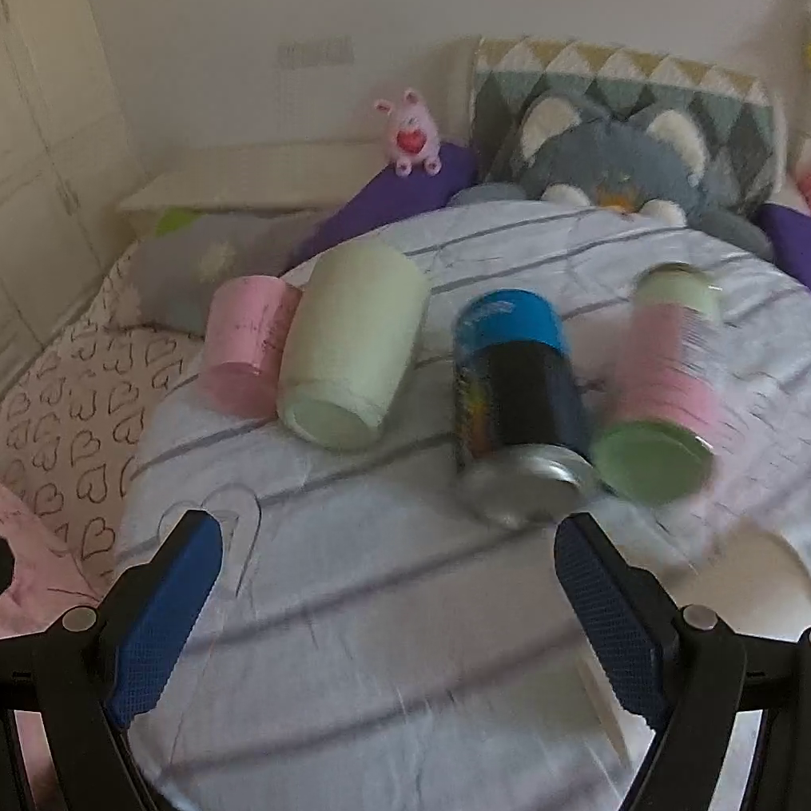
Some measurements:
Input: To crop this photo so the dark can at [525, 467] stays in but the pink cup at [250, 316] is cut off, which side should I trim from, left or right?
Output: left
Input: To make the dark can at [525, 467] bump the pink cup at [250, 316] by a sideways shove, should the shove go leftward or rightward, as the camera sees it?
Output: leftward
